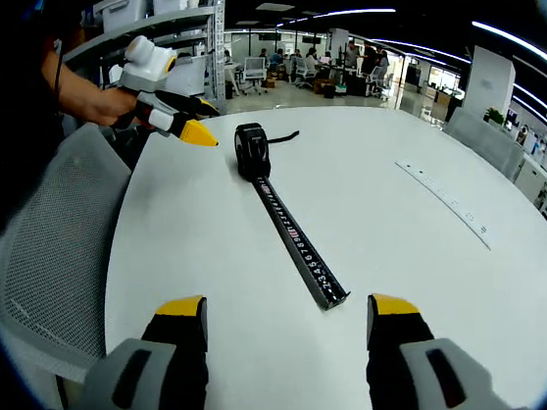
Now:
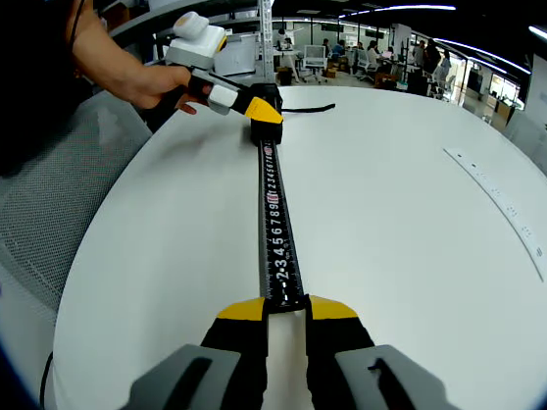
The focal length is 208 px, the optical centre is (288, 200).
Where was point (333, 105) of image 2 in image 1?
[297, 133]
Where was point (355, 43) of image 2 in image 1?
[292, 51]
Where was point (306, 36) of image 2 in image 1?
[244, 47]
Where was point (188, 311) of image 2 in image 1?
[257, 325]
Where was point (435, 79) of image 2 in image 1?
[374, 79]
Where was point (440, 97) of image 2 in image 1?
[379, 95]
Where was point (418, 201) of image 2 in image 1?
[382, 211]
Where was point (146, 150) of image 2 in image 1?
[133, 190]
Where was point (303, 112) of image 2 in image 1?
[272, 142]
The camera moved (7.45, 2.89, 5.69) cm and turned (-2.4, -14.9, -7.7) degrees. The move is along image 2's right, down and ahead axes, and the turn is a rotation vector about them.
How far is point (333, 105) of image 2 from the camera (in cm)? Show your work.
Same point in image 1: (297, 133)
Lens distortion: too large to triangulate
Estimated depth: about 41.9 cm
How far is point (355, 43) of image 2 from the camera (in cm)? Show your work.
Same point in image 1: (292, 51)
Lens distortion: too large to triangulate
Estimated depth: about 450.7 cm
